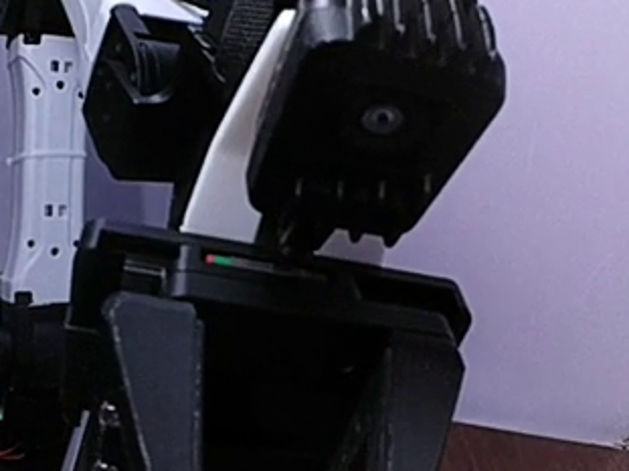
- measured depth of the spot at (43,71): 17.5 in.
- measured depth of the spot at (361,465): 6.1 in.
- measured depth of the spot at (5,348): 17.6 in.
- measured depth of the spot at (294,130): 4.6 in.
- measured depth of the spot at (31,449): 19.9 in.
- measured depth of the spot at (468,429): 29.6 in.
